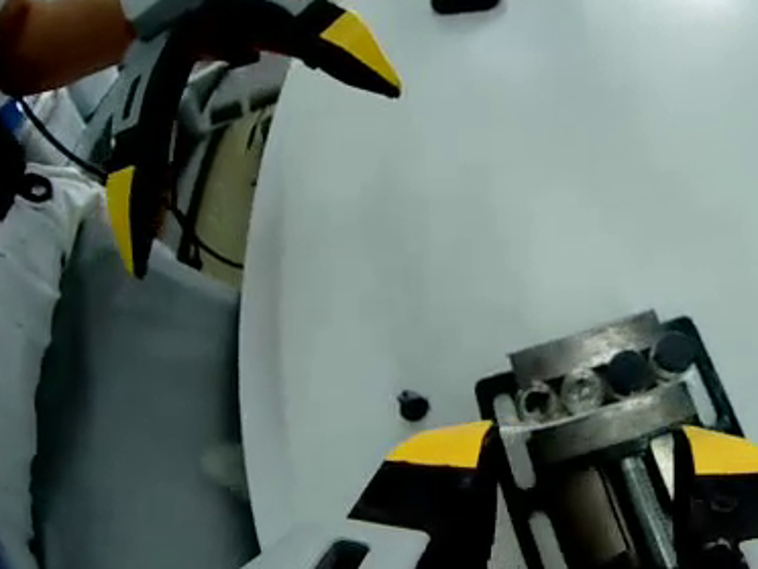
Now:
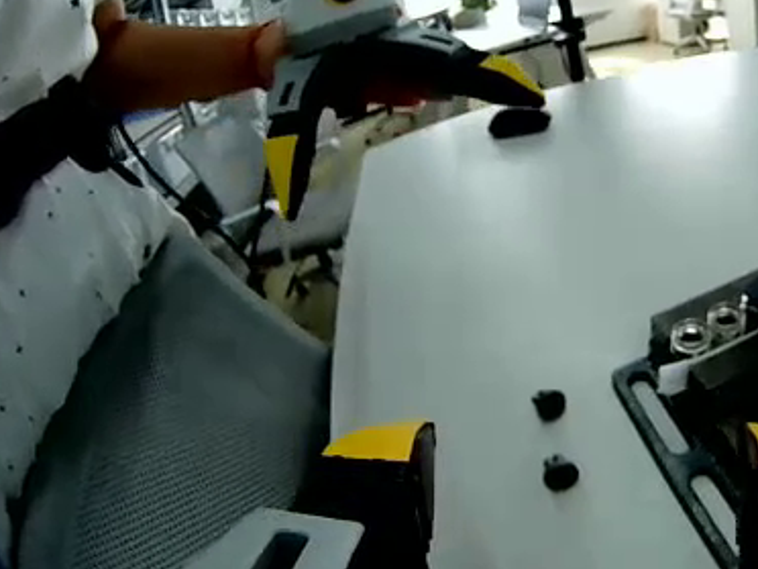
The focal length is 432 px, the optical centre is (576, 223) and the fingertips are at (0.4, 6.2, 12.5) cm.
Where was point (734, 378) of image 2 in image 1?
[572, 457]
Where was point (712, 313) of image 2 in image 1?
[573, 371]
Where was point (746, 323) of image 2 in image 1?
[602, 397]
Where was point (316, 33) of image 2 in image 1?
[159, 8]
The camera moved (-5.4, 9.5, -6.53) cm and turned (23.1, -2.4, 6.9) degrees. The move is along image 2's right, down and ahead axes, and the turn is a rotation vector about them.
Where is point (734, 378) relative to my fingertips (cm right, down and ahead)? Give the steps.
Match in image 1: (572, 457)
Lens distortion: large, but it mostly cancels out here
With the camera's turn undone = (572, 457) rotated by (-23.1, 2.4, -6.9) degrees = (646, 764)
Disparity in y = 764 - 378 = 386 px
Pixels from centre = 764 - 223 = 541 px
Depth = (focal length * move down - pixels from centre * move ahead) / disparity = (432 * 9.5 - 541 * (-6.53)) / 386 = (4104 - (-3532.73)) / 386 = 7636.73 / 386 = 19.8 cm
Right of the camera: about 8.0 cm
Down from the camera: about 7.8 cm
Offset = (right, down, depth) - fingertips = (8.0, 7.8, 19.8) - (0.4, 6.2, 12.5) = (7.6, 1.6, 7.3) cm
Would closing now pinch that exact spot? no
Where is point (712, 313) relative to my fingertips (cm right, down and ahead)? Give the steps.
Match in image 1: (573, 371)
Lens distortion: small
With the camera's turn undone = (573, 371) rotated by (-23.1, 2.4, -6.9) degrees = (628, 610)
Disparity in y = 610 - 313 = 297 px
Pixels from centre = 610 - 223 = 387 px
Depth = (focal length * move down - pixels from centre * move ahead) / disparity = (432 * 9.5 - 387 * (-6.53)) / 297 = (4104 - (-2527.11)) / 297 = 6631.11 / 297 = 22.3 cm
Right of the camera: about 7.4 cm
Down from the camera: about 4.9 cm
Offset = (right, down, depth) - fingertips = (7.4, 4.9, 22.3) - (0.4, 6.2, 12.5) = (7.0, -1.3, 9.8) cm
Would closing now pinch that exact spot? no
